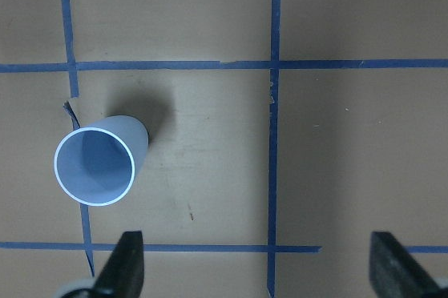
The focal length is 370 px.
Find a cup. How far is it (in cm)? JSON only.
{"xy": [98, 159], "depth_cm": 43.1}
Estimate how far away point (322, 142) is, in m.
0.451
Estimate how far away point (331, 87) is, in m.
0.437
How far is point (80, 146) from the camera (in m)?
0.402
